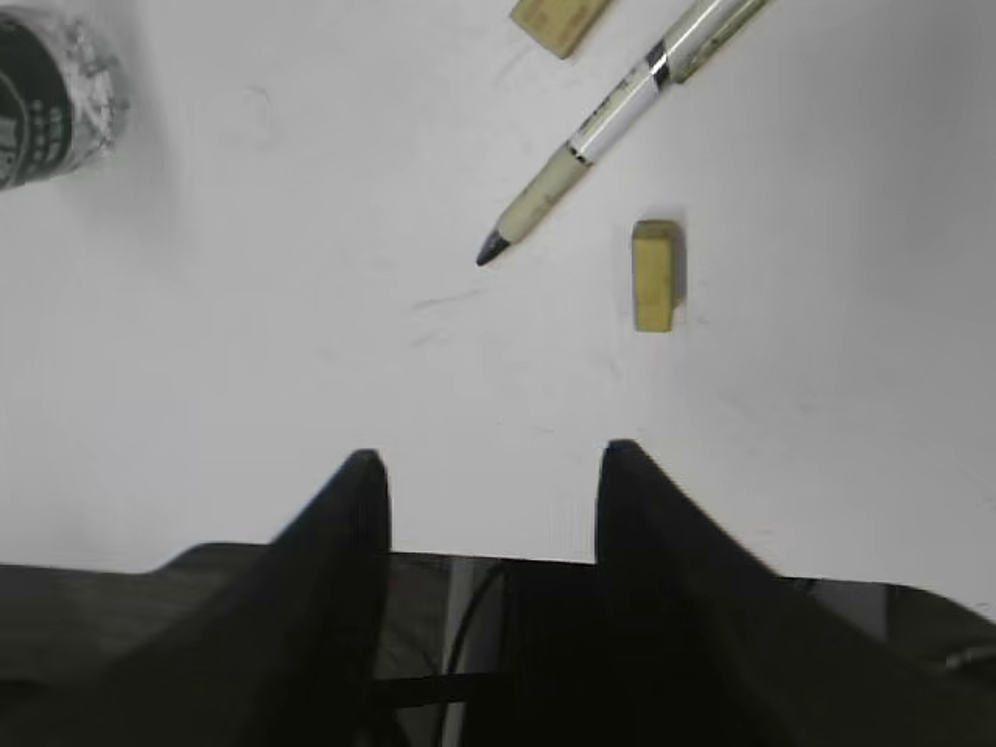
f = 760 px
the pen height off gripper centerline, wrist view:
6 centimeters up
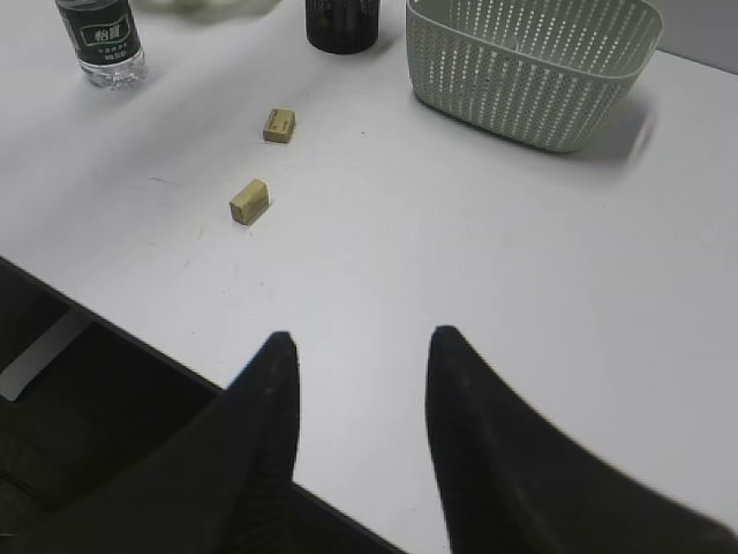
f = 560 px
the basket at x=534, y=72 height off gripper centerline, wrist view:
2 centimeters up
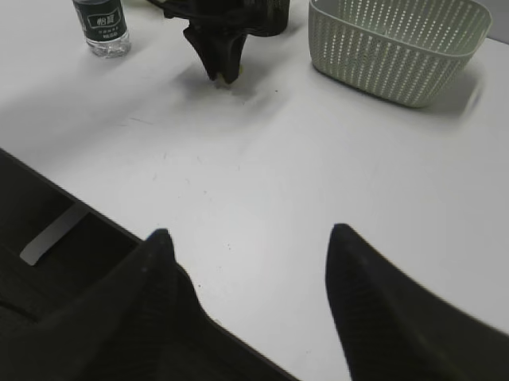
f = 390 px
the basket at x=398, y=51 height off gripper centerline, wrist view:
2 centimeters up
